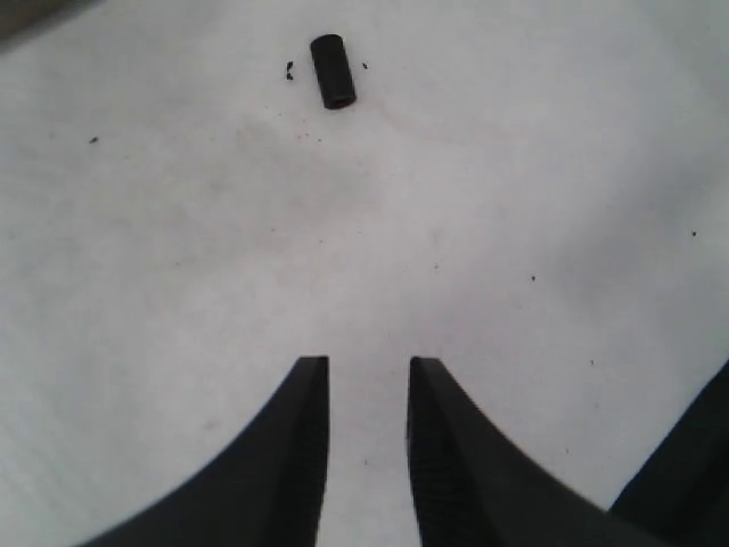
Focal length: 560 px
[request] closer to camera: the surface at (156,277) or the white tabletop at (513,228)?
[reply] the surface at (156,277)
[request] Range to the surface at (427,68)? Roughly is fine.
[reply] about 329 mm
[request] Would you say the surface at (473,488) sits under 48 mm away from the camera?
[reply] no
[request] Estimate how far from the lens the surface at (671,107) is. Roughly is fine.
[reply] about 357 mm
